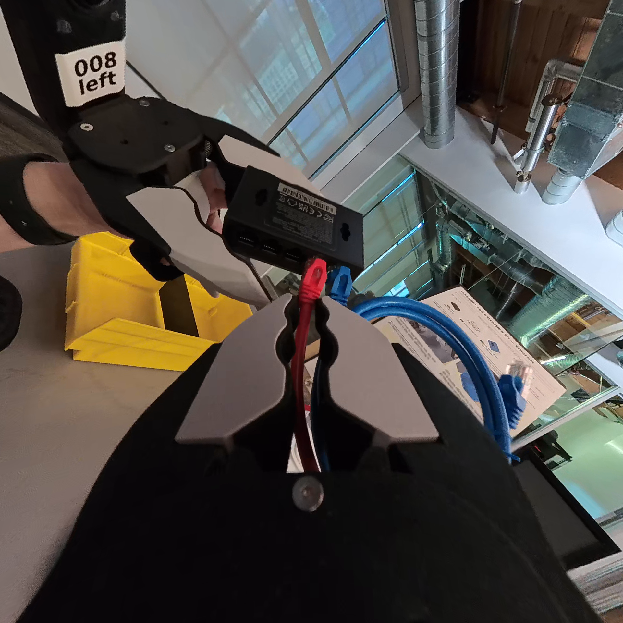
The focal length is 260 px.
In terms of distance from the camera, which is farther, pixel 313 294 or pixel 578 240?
pixel 578 240

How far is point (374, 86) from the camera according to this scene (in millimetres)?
2939

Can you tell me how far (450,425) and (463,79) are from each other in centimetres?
424.5

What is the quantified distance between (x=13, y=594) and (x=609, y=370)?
443.7 centimetres

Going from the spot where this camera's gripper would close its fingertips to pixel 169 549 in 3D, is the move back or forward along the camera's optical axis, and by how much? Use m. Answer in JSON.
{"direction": "back", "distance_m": 0.102}

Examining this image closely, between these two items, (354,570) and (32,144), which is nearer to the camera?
(354,570)

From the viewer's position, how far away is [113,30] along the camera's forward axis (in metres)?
0.128

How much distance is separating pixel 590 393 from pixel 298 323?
5.077 m

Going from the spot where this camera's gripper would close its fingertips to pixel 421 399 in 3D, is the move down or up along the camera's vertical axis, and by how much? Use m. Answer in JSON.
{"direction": "down", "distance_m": 0.032}

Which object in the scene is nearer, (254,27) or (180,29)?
(180,29)

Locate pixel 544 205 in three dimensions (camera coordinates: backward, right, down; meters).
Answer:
(-2.441, 2.180, -0.992)

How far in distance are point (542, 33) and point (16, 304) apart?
12.338ft

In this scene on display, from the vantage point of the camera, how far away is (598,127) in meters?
1.638

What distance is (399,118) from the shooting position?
10.694 feet

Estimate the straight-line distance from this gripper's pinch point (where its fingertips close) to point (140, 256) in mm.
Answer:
104

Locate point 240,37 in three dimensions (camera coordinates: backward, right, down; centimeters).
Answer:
(-212.7, -57.7, -222.7)

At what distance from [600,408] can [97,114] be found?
6691 mm

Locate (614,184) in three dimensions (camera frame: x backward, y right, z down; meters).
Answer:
(-2.266, 2.623, -1.104)

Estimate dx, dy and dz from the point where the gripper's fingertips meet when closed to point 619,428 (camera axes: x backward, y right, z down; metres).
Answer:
(-3.458, 4.244, 1.624)

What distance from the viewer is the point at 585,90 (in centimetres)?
154.9

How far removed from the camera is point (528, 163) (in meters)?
2.234

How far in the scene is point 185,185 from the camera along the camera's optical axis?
0.177 m

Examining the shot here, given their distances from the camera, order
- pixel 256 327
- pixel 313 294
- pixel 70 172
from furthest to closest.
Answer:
pixel 70 172
pixel 313 294
pixel 256 327

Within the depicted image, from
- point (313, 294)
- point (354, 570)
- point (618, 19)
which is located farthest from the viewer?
point (618, 19)

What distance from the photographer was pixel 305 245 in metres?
0.147

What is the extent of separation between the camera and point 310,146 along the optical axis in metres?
3.113

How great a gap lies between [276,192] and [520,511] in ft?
0.546
